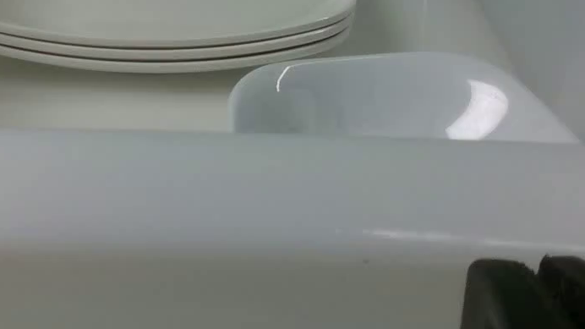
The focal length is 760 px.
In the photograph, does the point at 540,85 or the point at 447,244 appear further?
the point at 540,85

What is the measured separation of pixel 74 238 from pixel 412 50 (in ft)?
1.18

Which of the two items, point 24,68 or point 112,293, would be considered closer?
point 112,293

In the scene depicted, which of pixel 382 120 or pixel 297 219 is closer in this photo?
pixel 297 219

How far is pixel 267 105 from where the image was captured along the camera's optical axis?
30.5 centimetres

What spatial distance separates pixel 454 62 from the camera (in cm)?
32.5

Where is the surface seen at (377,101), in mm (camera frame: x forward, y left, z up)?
(326, -36, 27)

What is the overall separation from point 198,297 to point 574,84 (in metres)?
0.29

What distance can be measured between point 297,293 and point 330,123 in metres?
0.17

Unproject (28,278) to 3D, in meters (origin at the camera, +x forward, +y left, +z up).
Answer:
(0.149, 0.052, -0.023)

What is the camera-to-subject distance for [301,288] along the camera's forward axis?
0.501 ft

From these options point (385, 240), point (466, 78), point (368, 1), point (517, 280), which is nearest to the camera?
point (517, 280)

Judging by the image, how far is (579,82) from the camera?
386 mm

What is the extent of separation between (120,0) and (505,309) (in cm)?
40.6

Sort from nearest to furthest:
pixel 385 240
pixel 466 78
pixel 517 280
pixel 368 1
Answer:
pixel 517 280 → pixel 385 240 → pixel 466 78 → pixel 368 1

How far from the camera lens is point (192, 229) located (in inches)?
5.87

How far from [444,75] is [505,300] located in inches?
9.04

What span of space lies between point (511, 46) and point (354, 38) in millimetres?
92

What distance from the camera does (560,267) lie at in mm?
115

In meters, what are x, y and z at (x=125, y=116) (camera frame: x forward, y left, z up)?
(0.403, 0.089, 0.026)

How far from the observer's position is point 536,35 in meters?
0.43

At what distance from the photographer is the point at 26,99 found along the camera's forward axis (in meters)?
0.41

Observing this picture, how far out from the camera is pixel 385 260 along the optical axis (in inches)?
5.92
